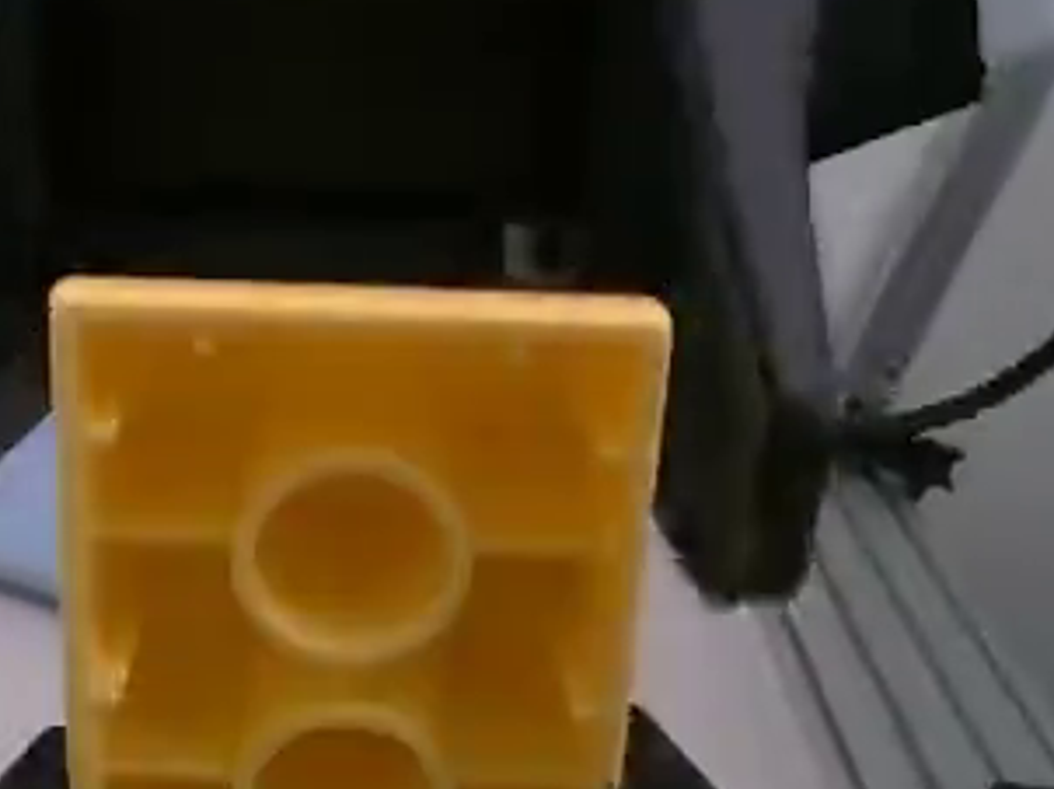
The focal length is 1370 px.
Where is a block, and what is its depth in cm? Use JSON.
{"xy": [350, 665], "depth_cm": 7.7}
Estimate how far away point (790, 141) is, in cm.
9.5
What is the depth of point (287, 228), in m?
0.16
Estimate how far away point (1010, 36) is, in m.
0.25
